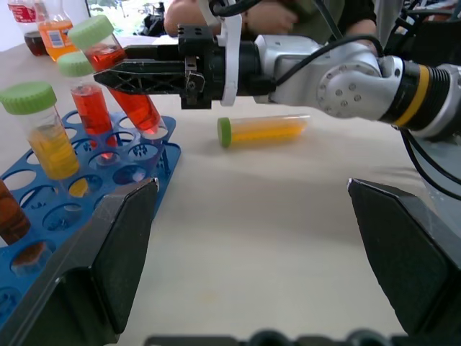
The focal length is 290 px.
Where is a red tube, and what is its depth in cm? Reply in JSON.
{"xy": [85, 99], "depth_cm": 28.4}
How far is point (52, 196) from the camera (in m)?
0.239
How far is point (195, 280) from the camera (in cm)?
22.4
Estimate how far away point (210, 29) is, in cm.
24.3
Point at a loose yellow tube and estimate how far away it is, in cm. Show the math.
Pixel: (263, 130)
Endpoints: (217, 133), (302, 130)
Apparent size = √((302 - 217)² + (133 - 130)²) = 85 px
Real size ≈ 11.3 cm
Depth = focal length · real size / apparent size = 290 · 11.3 / 85 = 38.6 cm
